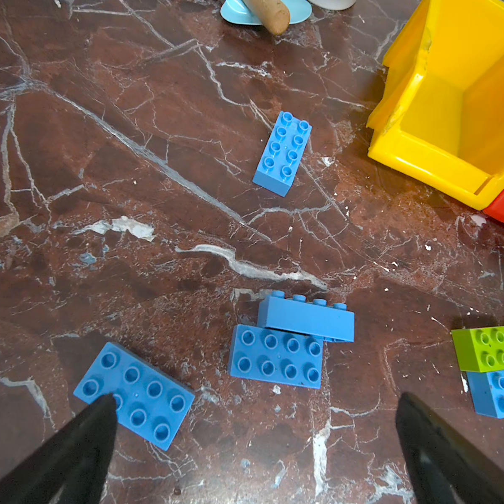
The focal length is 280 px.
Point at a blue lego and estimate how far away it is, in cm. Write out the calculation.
Pixel: (269, 355)
Opposite edges: (230, 349), (322, 363)
Size in the image = √((322 - 230)² + (363 - 349)²) = 93 px
True size ≈ 6.6 cm
Depth = focal length × true size / size in the image = 280 × 6.6 / 93 = 19.9 cm
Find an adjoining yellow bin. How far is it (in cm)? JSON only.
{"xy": [459, 118], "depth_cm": 32.5}
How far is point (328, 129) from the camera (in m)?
0.283
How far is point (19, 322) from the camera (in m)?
0.185
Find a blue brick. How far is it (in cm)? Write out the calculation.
Pixel: (154, 401)
Opposite edges: (90, 366), (181, 423)
Size in the image = √((181 - 90)² + (423 - 366)²) = 107 px
True size ≈ 6.3 cm
Depth = focal length × true size / size in the image = 280 × 6.3 / 107 = 16.5 cm
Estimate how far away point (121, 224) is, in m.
0.216
